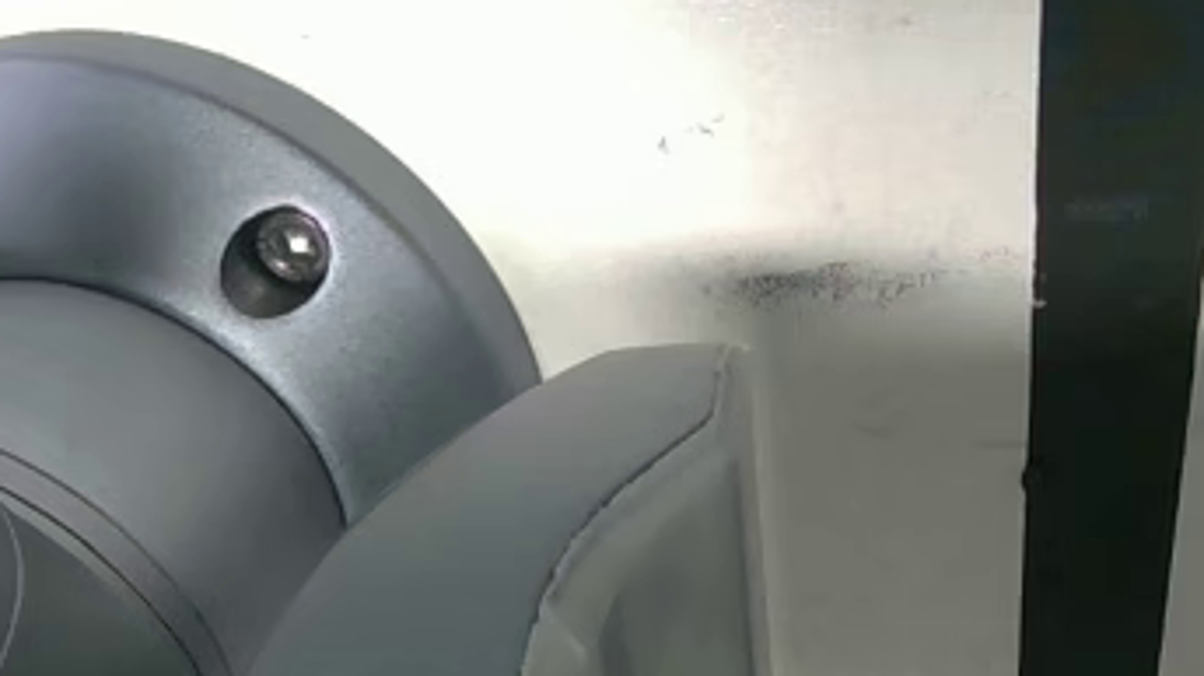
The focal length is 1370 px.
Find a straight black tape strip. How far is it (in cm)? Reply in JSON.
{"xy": [1135, 278], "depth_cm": 16.4}
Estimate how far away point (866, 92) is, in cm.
15.6
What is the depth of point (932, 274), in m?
0.168
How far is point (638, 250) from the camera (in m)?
0.171
